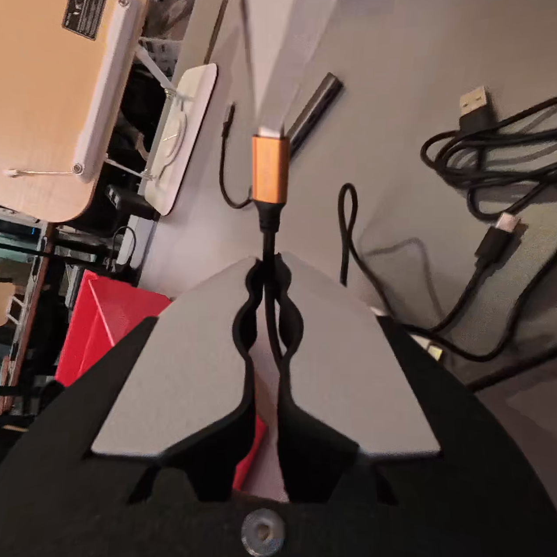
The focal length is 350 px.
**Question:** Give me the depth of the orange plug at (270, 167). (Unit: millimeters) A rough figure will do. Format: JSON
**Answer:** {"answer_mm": 108}

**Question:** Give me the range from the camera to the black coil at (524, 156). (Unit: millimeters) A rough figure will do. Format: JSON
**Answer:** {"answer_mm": 170}

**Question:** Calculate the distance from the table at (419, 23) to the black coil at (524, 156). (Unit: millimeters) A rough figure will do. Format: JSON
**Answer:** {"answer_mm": 127}

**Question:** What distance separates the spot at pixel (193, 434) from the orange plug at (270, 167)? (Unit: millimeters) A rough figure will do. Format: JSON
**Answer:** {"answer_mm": 77}

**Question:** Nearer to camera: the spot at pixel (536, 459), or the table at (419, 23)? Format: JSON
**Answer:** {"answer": "spot at pixel (536, 459)"}

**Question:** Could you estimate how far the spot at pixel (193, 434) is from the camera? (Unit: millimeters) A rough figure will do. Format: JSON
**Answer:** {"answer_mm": 65}

